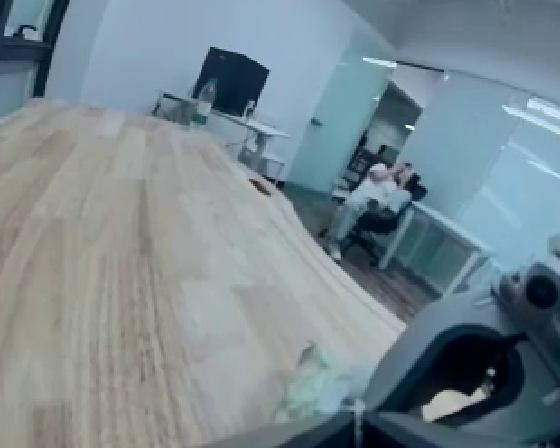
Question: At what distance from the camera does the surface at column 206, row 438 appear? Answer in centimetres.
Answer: Its depth is about 15.0 cm.

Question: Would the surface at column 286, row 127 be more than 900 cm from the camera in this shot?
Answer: no

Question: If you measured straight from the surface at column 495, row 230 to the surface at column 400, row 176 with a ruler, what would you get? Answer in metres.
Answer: Approximately 1.183 m.

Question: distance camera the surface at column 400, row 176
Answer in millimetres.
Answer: Roughly 2718 mm from the viewpoint.

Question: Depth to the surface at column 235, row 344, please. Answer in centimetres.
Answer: I'd estimate 23.6 cm.

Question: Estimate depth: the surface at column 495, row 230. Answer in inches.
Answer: Around 88.7 in.

